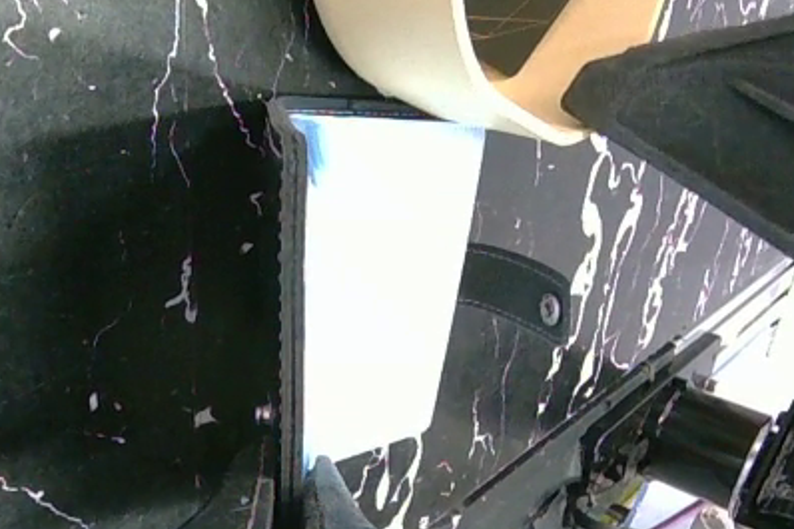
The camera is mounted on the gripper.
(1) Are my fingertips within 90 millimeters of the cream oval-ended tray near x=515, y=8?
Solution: no
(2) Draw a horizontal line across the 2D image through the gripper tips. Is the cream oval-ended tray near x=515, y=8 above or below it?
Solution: above
